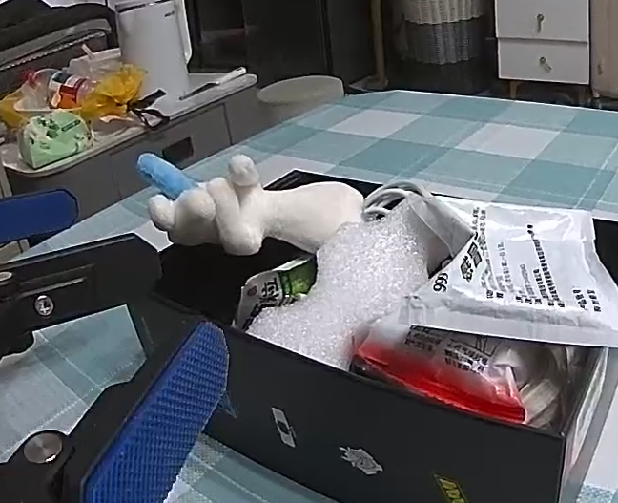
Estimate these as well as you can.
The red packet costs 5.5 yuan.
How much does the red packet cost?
The red packet costs 5.5 yuan.

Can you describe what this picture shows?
A black open box on a teal and white checked tablecloth holds a white hand-shaped object, bubble wrap and several packets, with dark gripper jaws with blue pads at the left.

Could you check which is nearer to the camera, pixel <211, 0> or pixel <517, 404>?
Pixel <517, 404>.

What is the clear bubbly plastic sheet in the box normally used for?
Cushioning fragile items

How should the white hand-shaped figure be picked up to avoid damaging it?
Gently, without squeezing the fingers

